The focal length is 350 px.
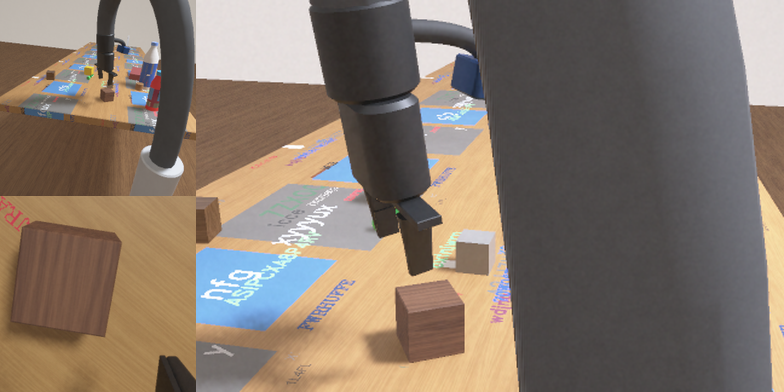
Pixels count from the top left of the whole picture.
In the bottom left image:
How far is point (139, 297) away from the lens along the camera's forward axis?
189 millimetres

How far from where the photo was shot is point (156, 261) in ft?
0.603

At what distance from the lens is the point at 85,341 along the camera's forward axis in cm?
19.5

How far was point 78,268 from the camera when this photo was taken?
142mm
